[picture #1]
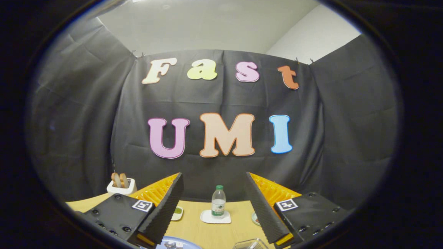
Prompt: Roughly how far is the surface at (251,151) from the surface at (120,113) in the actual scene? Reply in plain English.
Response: The estimated distance from the surface at (120,113) to the surface at (251,151) is 1.017 metres.

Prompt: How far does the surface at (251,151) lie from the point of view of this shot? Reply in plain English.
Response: Looking through the camera, the surface at (251,151) is about 0.726 metres away.

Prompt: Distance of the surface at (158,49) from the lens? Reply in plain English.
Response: Looking through the camera, the surface at (158,49) is about 1.712 metres away.

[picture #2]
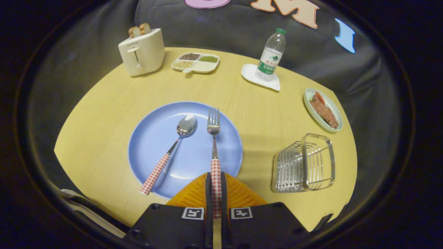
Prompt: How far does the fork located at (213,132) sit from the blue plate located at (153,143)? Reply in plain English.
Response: Measured point to point, the blue plate located at (153,143) and the fork located at (213,132) are 0.122 metres apart.

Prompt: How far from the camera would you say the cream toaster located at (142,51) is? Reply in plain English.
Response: Looking through the camera, the cream toaster located at (142,51) is about 0.257 metres away.

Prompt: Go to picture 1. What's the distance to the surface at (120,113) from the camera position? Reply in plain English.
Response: The distance from the camera to the surface at (120,113) is 0.751 metres.

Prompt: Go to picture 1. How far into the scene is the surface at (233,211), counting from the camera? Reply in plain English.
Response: Relative to the camera, the surface at (233,211) sits at a depth of 0.489 metres.

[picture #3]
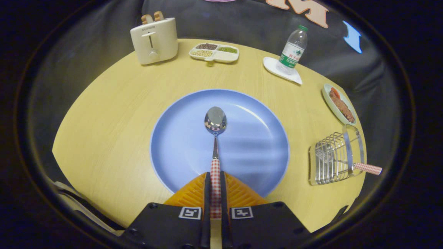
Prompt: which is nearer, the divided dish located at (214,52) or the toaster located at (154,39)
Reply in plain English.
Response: Between the divided dish located at (214,52) and the toaster located at (154,39), the one closer to the camera is the toaster.

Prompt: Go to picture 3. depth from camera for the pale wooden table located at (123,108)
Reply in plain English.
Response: As far as I can tell, the pale wooden table located at (123,108) is 0.213 metres from the camera.

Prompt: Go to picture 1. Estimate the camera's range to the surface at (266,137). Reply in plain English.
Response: Measured from the camera, the surface at (266,137) is 0.753 metres away.

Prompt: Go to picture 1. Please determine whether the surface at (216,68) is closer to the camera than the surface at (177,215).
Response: No

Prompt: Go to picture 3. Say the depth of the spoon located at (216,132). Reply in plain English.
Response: The spoon located at (216,132) is at a depth of 0.196 metres.

